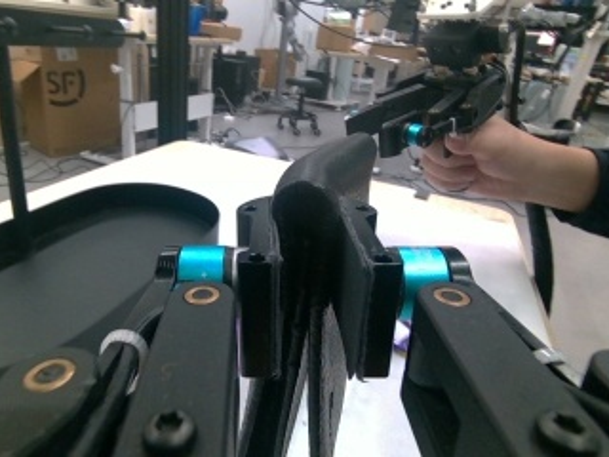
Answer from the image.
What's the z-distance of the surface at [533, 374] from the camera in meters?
0.06 m
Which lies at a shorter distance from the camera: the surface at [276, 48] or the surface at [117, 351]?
The surface at [117, 351]
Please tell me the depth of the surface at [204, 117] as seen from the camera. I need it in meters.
2.71 m
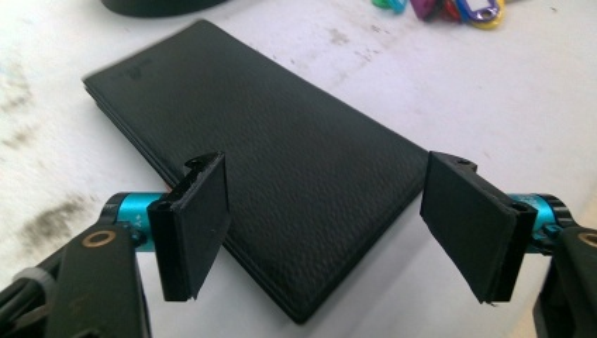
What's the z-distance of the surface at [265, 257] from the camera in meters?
0.12 m
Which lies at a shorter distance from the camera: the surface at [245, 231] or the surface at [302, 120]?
The surface at [245, 231]
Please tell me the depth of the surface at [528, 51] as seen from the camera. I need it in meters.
0.21 m
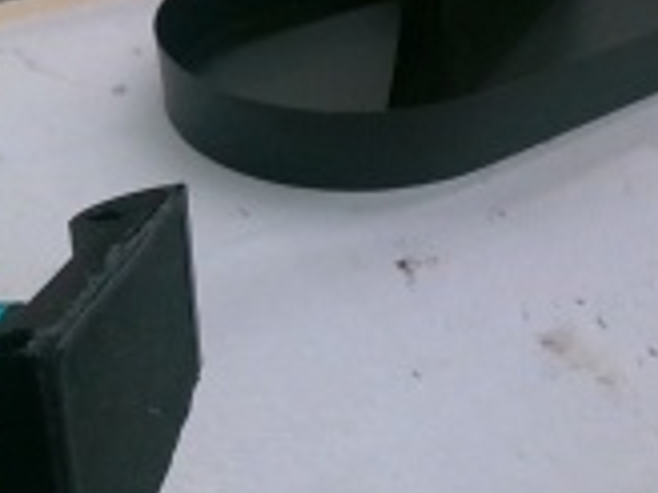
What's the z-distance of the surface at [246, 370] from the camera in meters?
0.23 m
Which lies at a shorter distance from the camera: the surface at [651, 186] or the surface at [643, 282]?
The surface at [643, 282]
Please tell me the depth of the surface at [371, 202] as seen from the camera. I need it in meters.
0.29 m
